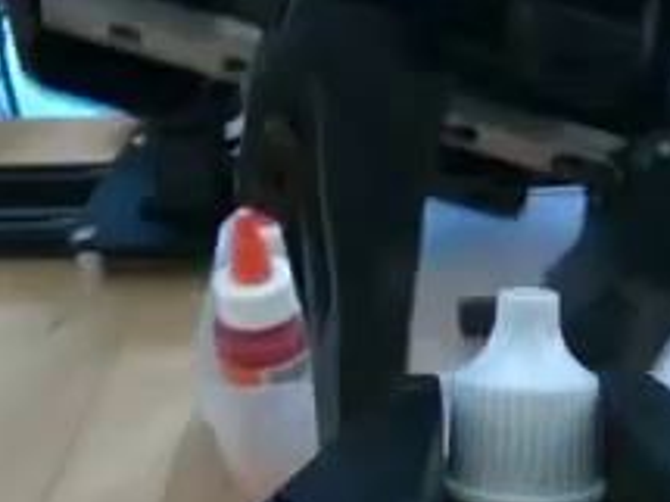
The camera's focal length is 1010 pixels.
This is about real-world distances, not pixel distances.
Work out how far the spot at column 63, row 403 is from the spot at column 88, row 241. 3.9 inches
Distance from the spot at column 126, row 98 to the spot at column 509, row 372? 4.7 inches
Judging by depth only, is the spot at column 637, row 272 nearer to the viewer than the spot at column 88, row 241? yes
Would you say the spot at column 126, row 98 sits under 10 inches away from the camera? yes
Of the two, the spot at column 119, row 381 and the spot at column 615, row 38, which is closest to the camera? the spot at column 615, row 38
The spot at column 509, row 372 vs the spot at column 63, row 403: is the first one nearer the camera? yes
